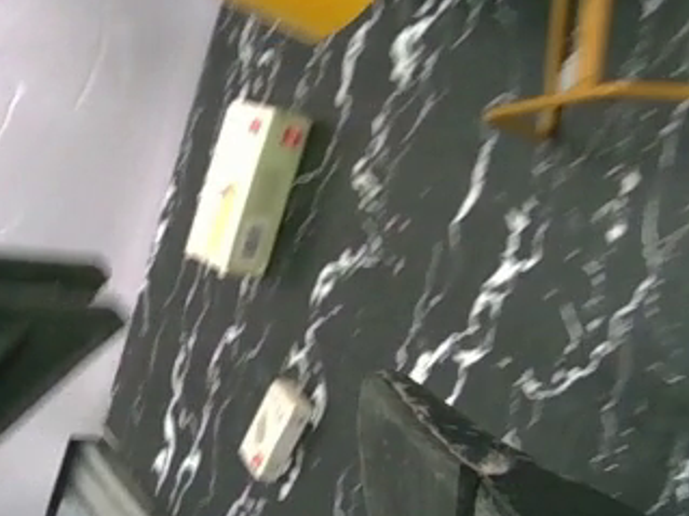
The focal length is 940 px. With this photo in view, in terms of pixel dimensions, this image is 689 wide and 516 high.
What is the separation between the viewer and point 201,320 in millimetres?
703

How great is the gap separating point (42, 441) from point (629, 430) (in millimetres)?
573

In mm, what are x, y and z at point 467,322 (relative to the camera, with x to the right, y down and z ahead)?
(60, 33, 495)

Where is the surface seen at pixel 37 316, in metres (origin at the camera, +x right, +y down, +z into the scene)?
(-0.113, 0.021, 0.331)

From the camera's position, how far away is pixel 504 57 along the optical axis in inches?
20.13

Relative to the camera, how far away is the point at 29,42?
72.2cm

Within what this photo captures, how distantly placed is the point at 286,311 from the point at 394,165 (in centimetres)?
12.6

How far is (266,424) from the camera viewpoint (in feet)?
1.917

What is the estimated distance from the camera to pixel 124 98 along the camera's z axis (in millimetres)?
777

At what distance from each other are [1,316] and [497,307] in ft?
0.828

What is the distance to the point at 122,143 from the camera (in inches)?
30.93

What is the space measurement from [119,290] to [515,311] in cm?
43.8

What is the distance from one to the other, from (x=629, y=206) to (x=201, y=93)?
43.2 centimetres

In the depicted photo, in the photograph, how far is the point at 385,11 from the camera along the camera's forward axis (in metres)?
0.598

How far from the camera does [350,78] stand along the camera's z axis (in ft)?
2.017

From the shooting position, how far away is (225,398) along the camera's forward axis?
658 millimetres

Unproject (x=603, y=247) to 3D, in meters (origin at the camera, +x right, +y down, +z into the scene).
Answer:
(0.113, -0.005, 0.441)

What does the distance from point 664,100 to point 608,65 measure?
0.126 ft
